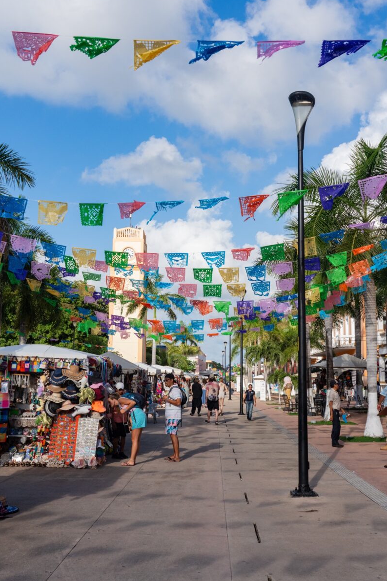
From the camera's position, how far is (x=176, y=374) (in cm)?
4224

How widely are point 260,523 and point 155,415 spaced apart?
729 inches

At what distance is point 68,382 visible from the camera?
466 inches

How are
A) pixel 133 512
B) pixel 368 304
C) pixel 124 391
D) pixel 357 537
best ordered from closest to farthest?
pixel 357 537 → pixel 133 512 → pixel 124 391 → pixel 368 304

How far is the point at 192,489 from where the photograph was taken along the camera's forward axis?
9019mm

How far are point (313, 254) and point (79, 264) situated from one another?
7.74 meters

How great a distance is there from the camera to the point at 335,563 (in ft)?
17.2

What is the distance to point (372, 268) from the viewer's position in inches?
612

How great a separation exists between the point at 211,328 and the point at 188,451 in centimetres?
1601

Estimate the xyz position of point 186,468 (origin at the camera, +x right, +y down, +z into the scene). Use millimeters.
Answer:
(-134, 3489, 11216)

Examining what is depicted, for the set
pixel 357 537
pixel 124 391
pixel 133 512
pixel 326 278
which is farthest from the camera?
pixel 326 278

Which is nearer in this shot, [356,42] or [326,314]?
[356,42]

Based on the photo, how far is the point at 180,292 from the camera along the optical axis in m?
21.4

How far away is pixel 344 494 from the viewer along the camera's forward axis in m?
8.59

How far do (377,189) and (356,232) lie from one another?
334 cm

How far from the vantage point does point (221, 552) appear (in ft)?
18.4

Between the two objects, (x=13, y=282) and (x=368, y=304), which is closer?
(x=368, y=304)

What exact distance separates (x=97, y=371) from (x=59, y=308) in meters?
15.7

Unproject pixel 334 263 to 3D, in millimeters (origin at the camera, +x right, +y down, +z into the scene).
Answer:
(3858, -730, 15651)

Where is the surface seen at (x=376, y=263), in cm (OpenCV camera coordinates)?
(489, -72, 1520)

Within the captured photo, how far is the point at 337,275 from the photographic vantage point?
643 inches

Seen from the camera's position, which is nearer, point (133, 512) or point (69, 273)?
point (133, 512)

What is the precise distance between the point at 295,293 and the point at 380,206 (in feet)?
33.3
